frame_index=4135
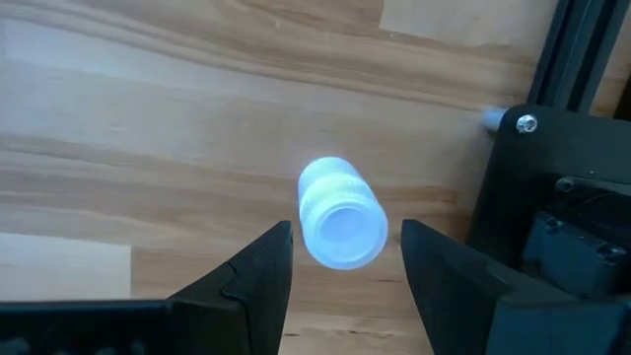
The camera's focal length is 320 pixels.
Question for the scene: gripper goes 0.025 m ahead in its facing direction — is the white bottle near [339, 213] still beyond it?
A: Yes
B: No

B

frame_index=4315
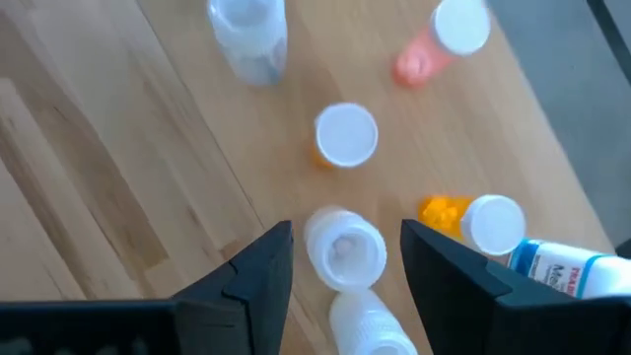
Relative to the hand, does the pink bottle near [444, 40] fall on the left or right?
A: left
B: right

B

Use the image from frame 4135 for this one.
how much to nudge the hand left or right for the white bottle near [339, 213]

Left: 0.004 m.

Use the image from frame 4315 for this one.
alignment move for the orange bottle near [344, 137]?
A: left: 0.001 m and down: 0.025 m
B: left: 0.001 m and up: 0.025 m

B

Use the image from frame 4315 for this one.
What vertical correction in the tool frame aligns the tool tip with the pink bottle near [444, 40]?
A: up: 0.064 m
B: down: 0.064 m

A

